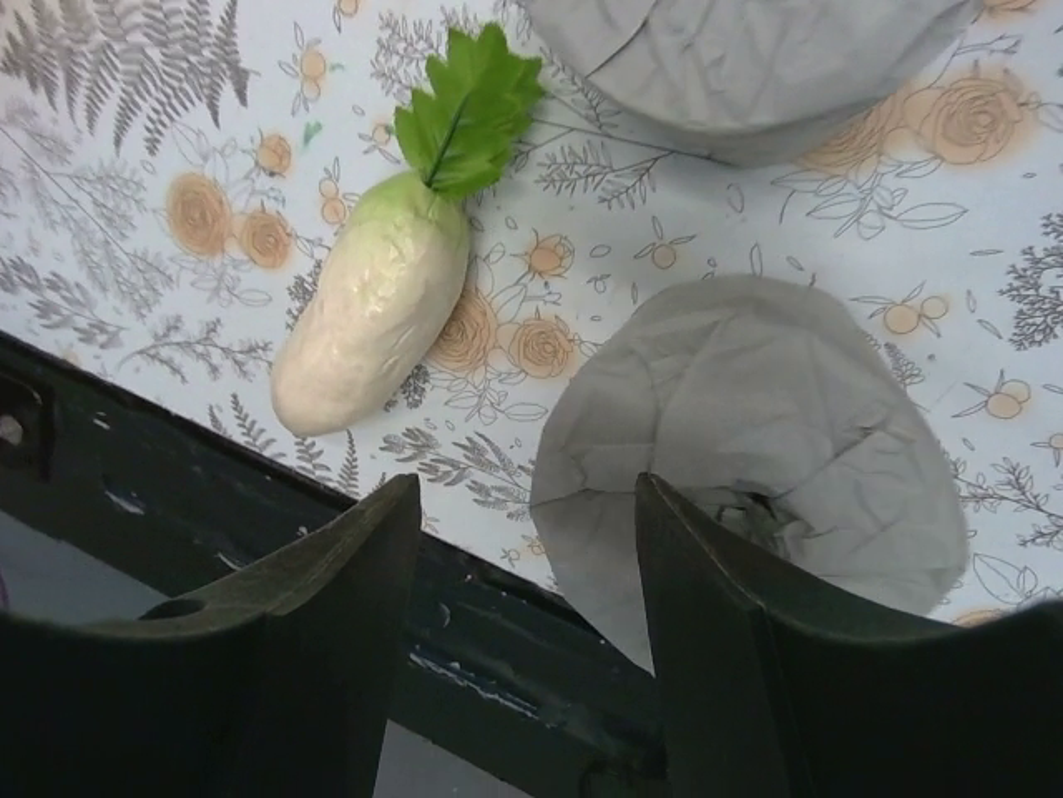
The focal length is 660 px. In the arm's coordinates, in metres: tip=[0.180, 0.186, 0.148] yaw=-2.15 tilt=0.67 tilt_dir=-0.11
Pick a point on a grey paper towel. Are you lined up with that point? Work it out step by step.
Grey paper towel: at (739, 389)
Where the gripper would land, going straight down: (558, 455)
Error right in the image ≈ 0.044 m
Error up in the image ≈ 0.022 m
Image right, in the arm's axes = (cos(yaw), sin(yaw)) = (cos(-2.15), sin(-2.15)) = (-0.547, -0.837)
Image up, in the arm's axes = (-sin(yaw), cos(yaw)) = (0.837, -0.547)
Move = error right × image right + error up × image up = 0.044 × (-0.547, -0.837) + 0.022 × (0.837, -0.547) = (-0.006, -0.049) m
New position = tip + move = (0.180, 0.186) + (-0.006, -0.049) = (0.174, 0.137) m
Length of the move = √((-0.006)² + (-0.049)²) = 0.049 m
Lined up (within 0.02 m)? 0.049 ≥ 0.02, so no
